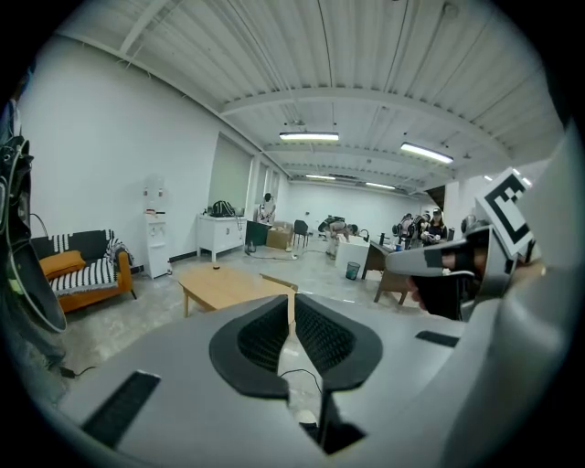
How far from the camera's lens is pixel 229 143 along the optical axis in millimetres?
2682

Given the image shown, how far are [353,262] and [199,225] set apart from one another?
2.878 metres

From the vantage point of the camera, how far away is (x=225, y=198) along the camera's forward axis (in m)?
3.002

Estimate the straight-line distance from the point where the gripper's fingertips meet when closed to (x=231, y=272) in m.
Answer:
1.200

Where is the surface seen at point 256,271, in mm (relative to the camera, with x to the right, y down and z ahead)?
(-565, 667, 2171)

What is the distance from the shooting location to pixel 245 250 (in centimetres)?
272.0

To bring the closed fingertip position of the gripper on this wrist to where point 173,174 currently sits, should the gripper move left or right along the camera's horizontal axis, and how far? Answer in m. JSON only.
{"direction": "left", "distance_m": 1.753}

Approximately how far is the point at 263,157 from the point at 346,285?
163.64 inches

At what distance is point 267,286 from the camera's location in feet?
3.370

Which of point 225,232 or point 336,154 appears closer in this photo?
point 225,232

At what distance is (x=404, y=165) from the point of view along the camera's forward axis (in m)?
3.230

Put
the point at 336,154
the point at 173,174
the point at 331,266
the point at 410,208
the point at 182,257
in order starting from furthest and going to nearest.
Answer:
the point at 410,208 > the point at 336,154 > the point at 331,266 > the point at 182,257 > the point at 173,174

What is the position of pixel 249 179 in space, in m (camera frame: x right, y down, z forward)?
(-1.195, -1.452, 3.722)

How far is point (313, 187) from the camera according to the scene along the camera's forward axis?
519.5cm

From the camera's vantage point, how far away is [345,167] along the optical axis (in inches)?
179.40

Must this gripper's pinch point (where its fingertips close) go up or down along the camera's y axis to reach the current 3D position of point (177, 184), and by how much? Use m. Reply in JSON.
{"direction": "up", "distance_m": 0.763}

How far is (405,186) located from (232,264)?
6406 millimetres

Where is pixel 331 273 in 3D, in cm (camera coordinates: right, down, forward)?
(75.2, 81.1, 245.2)

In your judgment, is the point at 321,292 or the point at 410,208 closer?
the point at 321,292

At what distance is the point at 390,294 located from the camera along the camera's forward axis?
177.9cm

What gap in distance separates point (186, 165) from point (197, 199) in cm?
61.4

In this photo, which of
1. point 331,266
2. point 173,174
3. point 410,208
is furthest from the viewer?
point 410,208

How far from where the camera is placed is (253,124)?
2.589m

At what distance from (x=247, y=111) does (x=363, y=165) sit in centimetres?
382.5

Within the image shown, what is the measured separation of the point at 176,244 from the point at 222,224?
0.848 m

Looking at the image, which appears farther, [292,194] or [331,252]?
[292,194]

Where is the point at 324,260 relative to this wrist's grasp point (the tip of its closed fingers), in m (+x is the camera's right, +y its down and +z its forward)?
(0.760, 0.660, 3.005)
